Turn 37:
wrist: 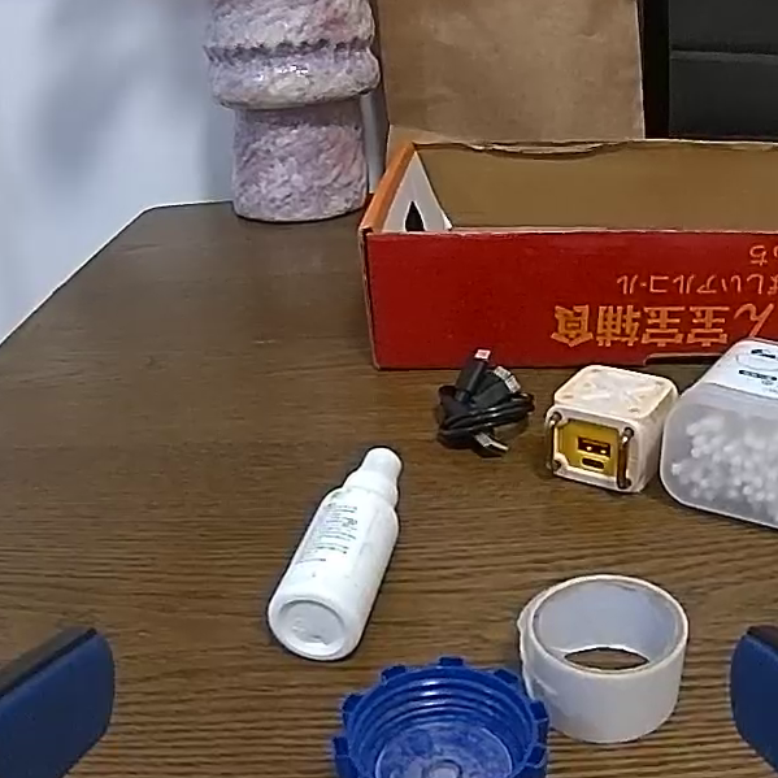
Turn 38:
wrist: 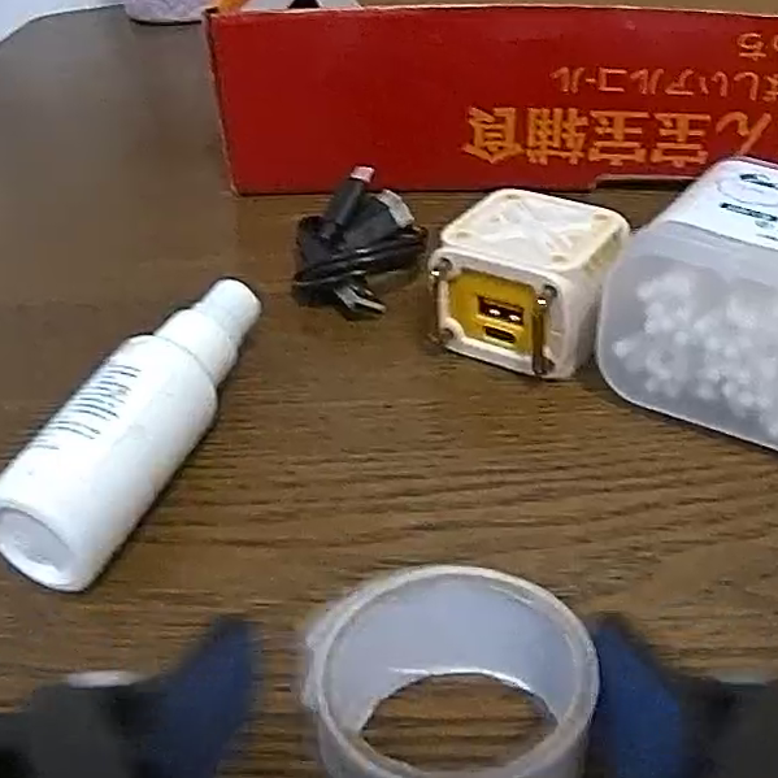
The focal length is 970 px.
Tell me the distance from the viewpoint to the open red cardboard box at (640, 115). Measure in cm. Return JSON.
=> {"estimate_cm": 32.3}
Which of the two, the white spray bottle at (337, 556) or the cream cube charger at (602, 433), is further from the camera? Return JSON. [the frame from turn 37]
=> {"estimate": "cream cube charger"}
